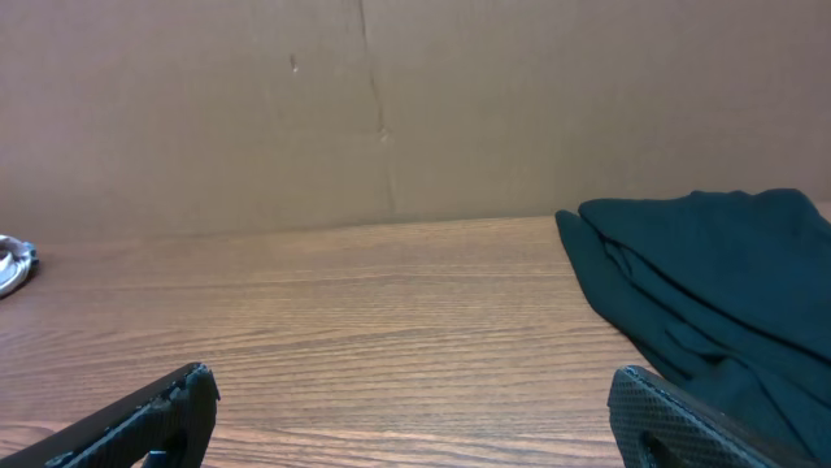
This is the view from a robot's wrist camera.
1. In the direction the fingers point, how far is the black fabric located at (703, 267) ahead of the jaws, in centimetres? Leave out the unit.
29.0
2. Relative to my gripper, is the black fabric on the left or the right?
right
